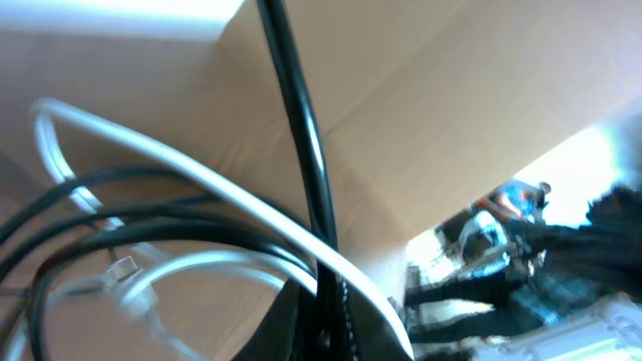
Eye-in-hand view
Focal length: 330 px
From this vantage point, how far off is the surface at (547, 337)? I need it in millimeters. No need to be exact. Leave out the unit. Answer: 377
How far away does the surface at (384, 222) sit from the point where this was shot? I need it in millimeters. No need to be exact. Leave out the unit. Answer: 896
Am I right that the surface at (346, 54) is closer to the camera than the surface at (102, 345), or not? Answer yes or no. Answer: No
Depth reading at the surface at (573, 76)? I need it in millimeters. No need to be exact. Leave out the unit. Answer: 720
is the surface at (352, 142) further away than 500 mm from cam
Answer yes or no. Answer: Yes
